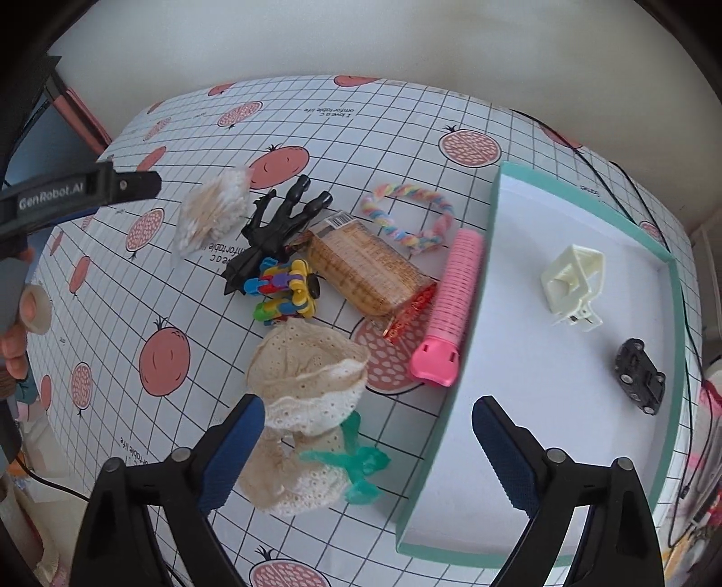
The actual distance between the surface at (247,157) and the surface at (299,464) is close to 306 millimeters.
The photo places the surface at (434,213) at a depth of 210 millimeters.
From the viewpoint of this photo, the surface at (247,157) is 256 millimeters away.
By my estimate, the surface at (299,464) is 128 millimeters from the camera.
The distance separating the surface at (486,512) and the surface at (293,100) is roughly 491 millimeters.
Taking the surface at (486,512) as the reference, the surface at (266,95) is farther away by 161 millimeters.
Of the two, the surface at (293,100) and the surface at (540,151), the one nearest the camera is the surface at (540,151).
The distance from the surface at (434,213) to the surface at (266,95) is 343 millimeters.
